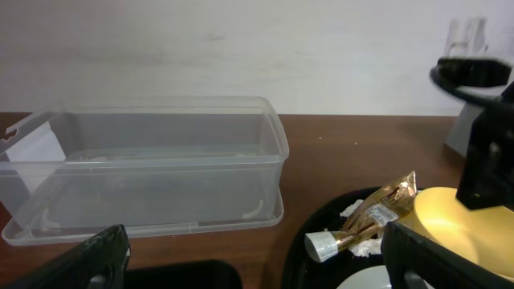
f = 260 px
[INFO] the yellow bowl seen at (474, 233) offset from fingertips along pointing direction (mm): 162
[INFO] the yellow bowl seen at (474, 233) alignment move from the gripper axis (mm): right: 261, down: 159
